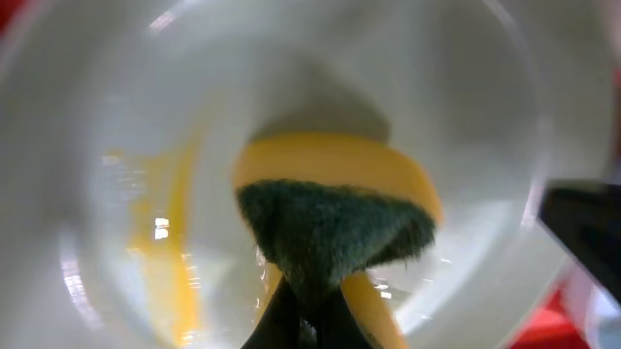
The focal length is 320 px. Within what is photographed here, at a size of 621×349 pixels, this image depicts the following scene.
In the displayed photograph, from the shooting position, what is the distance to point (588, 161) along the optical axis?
0.473 ft

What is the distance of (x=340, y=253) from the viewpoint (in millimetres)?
84

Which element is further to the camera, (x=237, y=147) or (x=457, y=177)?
(x=457, y=177)

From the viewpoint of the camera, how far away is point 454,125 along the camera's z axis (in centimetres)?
11.3

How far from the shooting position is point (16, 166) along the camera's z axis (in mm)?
76

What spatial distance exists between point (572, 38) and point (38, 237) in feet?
0.61

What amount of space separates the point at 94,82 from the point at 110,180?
0.03 m

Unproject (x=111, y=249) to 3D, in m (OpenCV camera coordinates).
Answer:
(-0.058, 0.022, 0.091)

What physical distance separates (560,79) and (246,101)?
120mm

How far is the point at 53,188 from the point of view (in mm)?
81

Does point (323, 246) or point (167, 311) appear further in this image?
point (167, 311)

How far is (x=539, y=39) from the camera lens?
0.364ft

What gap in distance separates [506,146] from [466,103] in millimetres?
31

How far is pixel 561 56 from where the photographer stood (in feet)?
0.38

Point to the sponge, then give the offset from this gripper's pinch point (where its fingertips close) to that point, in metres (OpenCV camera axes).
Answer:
(339, 223), offset (0.008, -0.021, -0.010)

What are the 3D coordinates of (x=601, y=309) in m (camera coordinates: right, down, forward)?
(0.171, 0.079, 0.184)

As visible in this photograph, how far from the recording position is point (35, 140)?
0.248 feet
